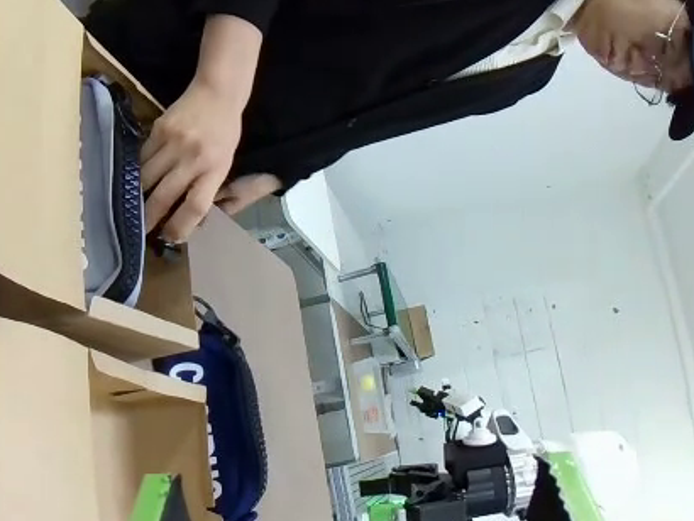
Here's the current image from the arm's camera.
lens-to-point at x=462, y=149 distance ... 3.14 m
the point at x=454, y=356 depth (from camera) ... 3.38 m
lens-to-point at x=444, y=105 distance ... 0.77 m
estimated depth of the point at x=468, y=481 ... 0.64 m
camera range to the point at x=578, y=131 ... 3.08 m
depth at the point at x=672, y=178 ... 3.17 m
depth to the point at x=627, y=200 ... 3.55 m
